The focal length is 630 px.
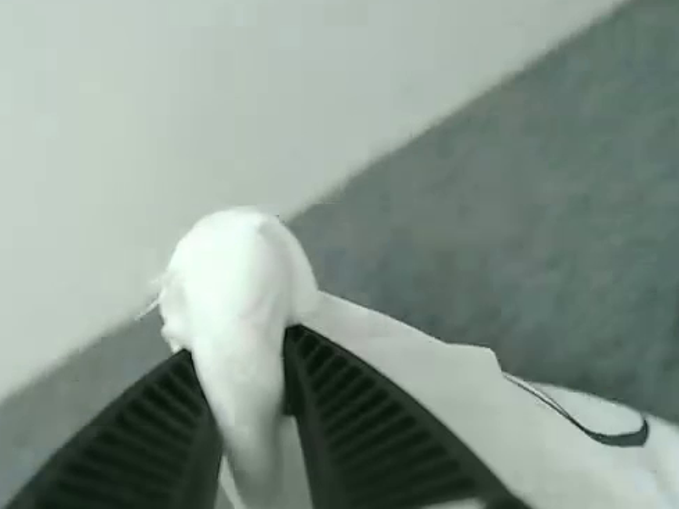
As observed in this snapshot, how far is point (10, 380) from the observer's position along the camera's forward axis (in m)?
0.476

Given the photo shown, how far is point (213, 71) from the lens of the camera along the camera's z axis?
1.442ft

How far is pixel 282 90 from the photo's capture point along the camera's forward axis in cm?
48.2

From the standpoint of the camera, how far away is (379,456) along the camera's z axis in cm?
9.1

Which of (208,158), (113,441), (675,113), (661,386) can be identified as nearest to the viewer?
(113,441)

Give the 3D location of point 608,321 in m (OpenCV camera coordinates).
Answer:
(0.181, 0.045, 0.440)

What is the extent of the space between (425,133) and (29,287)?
37.6 centimetres

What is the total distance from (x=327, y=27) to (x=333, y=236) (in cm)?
17.2

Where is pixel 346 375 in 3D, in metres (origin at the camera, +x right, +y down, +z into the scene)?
(0.001, 0.021, 0.112)

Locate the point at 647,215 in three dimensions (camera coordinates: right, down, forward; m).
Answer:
(0.234, -0.030, 0.495)

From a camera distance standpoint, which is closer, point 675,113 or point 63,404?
point 63,404

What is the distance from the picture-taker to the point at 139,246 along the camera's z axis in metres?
0.479

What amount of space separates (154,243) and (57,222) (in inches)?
3.09

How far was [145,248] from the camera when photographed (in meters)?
0.483

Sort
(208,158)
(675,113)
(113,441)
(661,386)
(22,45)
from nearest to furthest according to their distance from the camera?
(113,441), (22,45), (661,386), (208,158), (675,113)

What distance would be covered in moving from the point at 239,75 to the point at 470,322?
0.808ft

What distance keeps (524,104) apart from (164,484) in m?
0.589

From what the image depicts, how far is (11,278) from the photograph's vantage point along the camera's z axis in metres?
0.430

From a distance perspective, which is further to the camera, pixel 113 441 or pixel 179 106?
pixel 179 106

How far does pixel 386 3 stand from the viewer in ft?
1.638

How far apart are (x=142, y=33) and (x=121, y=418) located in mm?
358

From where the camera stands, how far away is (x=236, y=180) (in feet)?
1.639

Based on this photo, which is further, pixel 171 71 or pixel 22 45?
pixel 171 71
